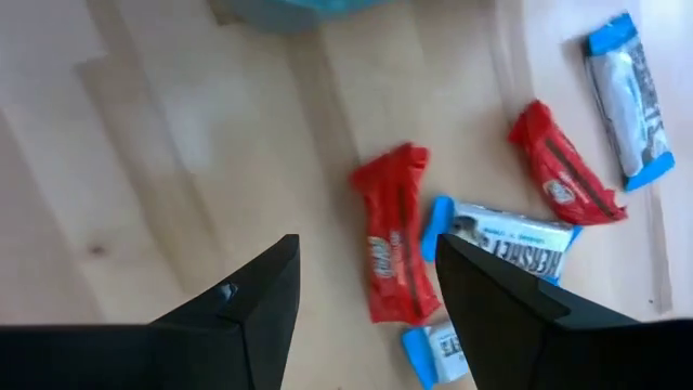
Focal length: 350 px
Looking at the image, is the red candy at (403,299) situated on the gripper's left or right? right
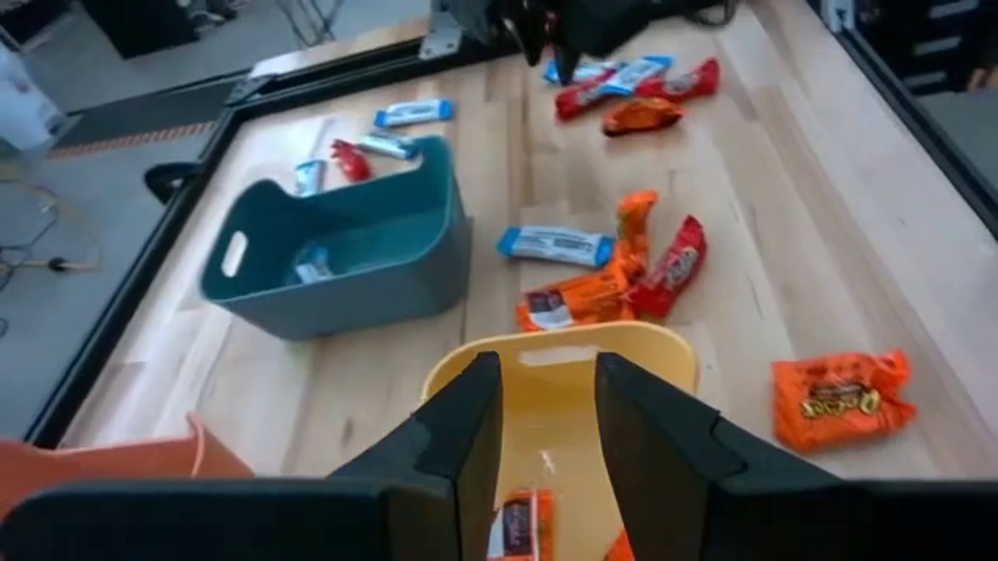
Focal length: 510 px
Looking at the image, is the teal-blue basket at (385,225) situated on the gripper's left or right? left
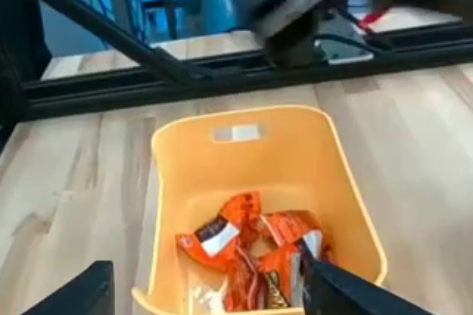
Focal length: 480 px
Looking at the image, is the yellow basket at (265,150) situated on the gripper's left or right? right
